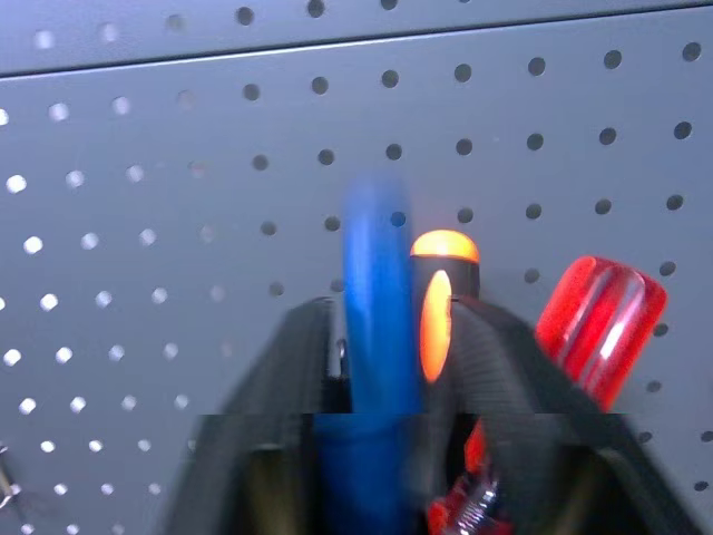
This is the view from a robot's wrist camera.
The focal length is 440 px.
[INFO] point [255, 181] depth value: 15.3 centimetres
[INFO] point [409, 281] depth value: 11.7 centimetres
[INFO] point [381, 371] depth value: 9.7 centimetres
